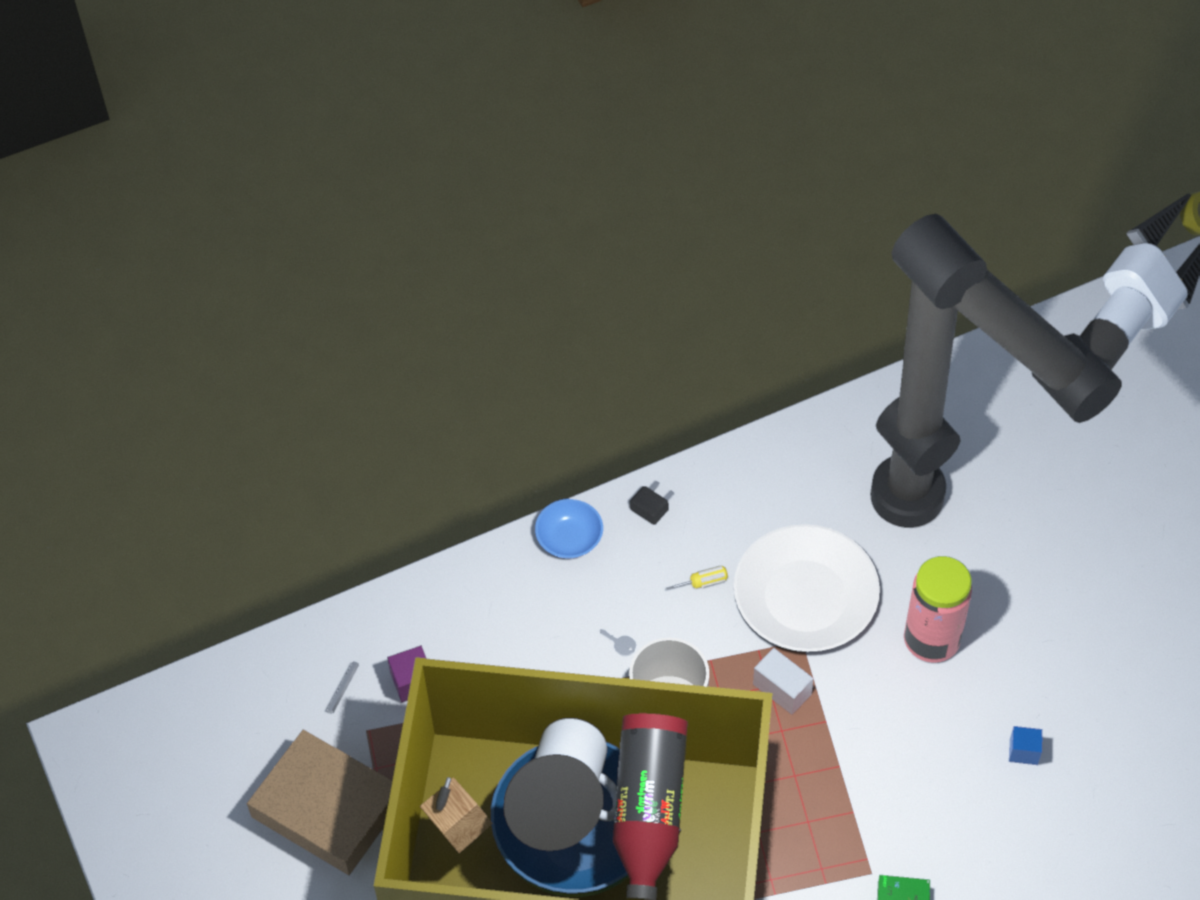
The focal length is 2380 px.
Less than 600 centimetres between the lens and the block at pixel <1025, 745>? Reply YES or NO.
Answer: YES
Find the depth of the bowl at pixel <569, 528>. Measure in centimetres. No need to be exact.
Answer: around 281 centimetres
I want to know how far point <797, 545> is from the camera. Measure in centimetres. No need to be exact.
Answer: around 278 centimetres
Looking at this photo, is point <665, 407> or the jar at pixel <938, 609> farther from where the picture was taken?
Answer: point <665, 407>
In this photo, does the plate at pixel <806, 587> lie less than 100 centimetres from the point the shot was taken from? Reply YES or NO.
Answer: NO
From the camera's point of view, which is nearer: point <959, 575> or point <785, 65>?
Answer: point <959, 575>
